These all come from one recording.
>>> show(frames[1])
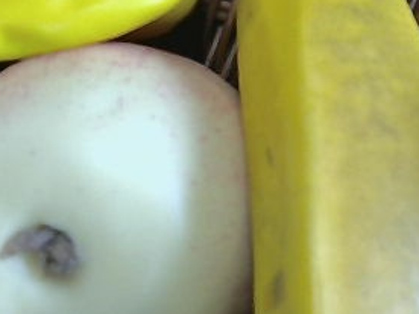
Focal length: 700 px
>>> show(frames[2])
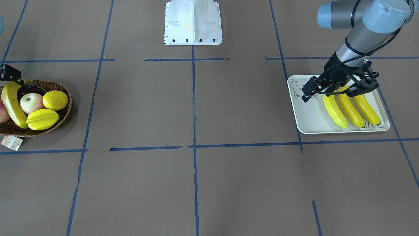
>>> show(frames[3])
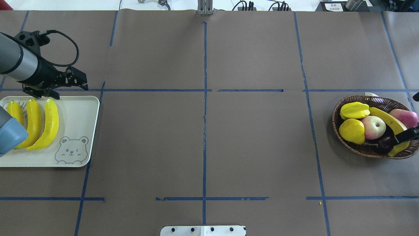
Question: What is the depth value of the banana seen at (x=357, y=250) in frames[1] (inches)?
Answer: The banana seen at (x=357, y=250) in frames[1] sits 4.4 in from the camera.

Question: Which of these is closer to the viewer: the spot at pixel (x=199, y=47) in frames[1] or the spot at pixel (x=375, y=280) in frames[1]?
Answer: When the spot at pixel (x=199, y=47) in frames[1] and the spot at pixel (x=375, y=280) in frames[1] are compared by distance to the camera, the closer is the spot at pixel (x=375, y=280) in frames[1].

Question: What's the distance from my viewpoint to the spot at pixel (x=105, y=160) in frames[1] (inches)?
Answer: The distance from the camera to the spot at pixel (x=105, y=160) in frames[1] is 5.4 in.

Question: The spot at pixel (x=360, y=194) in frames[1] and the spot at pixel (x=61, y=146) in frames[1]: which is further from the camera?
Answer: Out of the spot at pixel (x=360, y=194) in frames[1] and the spot at pixel (x=61, y=146) in frames[1], the one further from the camera is the spot at pixel (x=61, y=146) in frames[1].

